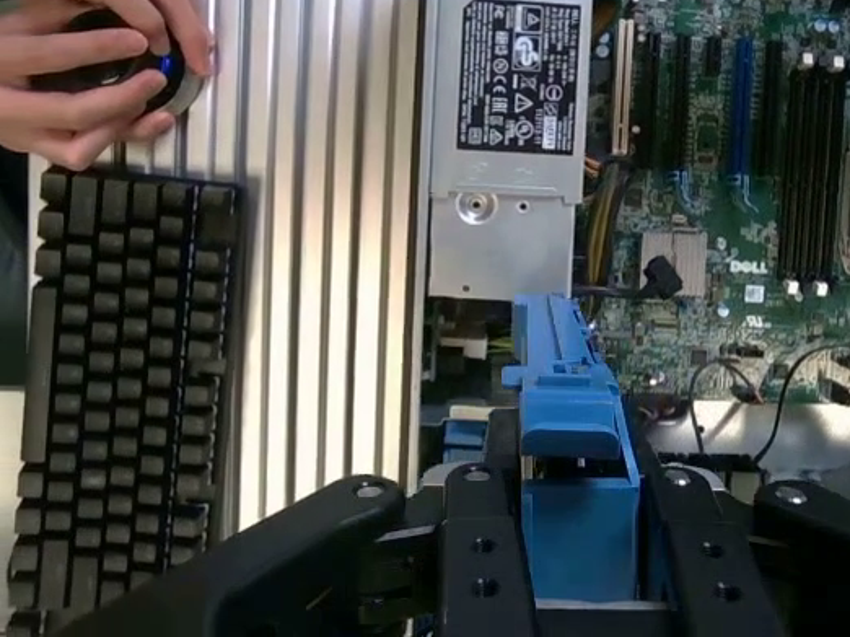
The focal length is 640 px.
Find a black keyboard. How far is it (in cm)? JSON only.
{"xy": [135, 258], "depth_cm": 40.5}
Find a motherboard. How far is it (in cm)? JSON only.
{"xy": [819, 181], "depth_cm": 43.4}
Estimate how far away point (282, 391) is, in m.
0.448
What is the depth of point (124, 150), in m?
0.436
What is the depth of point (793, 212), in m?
0.436
